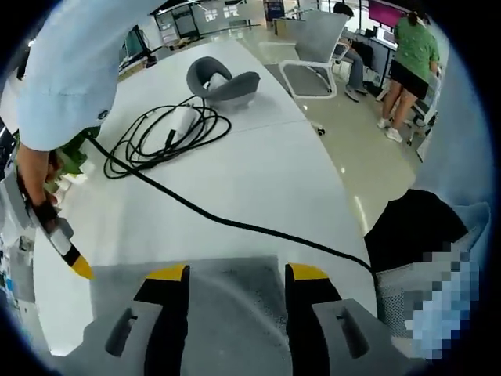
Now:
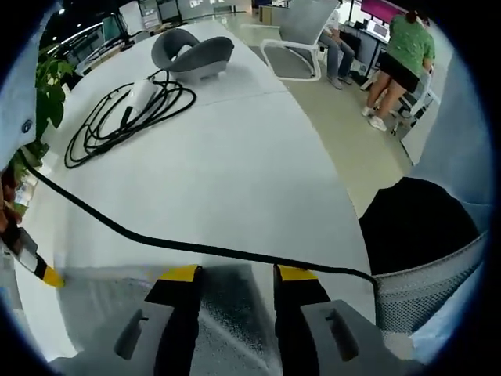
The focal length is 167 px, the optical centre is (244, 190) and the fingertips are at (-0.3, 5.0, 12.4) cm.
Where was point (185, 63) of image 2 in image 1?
[221, 94]
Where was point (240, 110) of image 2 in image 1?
[269, 138]
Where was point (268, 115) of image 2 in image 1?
[291, 143]
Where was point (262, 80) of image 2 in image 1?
[285, 108]
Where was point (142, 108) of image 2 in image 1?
[185, 132]
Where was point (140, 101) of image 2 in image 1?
[183, 126]
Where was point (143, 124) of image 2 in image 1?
[187, 146]
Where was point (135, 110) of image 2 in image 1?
[178, 133]
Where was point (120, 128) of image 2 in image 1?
[165, 148]
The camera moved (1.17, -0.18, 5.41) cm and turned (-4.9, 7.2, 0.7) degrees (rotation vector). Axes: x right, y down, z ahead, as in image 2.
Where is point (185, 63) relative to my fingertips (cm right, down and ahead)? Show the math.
Match in image 1: (221, 94)
Lens distortion: too large to triangulate
Depth by eye: about 18.1 cm
Right of the camera: about -8.6 cm
Down from the camera: about -18.9 cm
Offset = (right, down, depth) - fingertips = (-8.6, -18.9, 18.1) - (-0.3, 5.0, 12.4) = (-8.3, -23.9, 5.7) cm
Would closing now pinch that exact spot? no
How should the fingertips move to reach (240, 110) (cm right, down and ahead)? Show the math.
Match in image 1: (269, 138)
Lens distortion: too large to triangulate
Depth by eye: about 19.6 cm
Right of the camera: about -0.5 cm
Down from the camera: about -10.2 cm
Offset = (right, down, depth) - fingertips = (-0.5, -10.2, 19.6) - (-0.3, 5.0, 12.4) = (-0.2, -15.2, 7.2) cm
Would closing now pinch that exact spot? no
